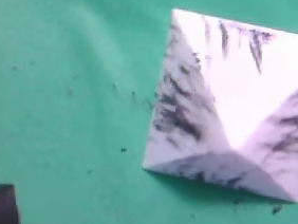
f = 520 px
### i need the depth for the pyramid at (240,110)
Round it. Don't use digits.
nineteen centimetres

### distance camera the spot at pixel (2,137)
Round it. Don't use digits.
twenty-one centimetres

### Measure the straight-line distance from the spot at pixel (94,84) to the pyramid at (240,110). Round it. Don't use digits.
five centimetres

